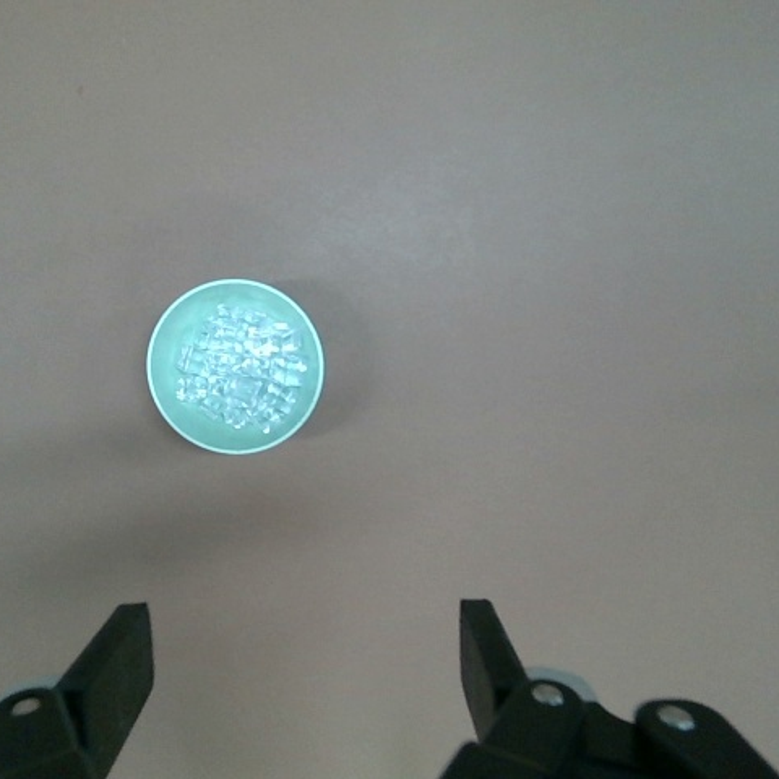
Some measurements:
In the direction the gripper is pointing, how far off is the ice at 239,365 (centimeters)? 35.1
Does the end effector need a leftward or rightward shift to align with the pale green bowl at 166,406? left
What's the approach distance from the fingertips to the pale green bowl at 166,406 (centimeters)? 33.0
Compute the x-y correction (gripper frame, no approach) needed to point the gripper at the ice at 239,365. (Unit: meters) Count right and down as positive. [-0.072, -0.041]
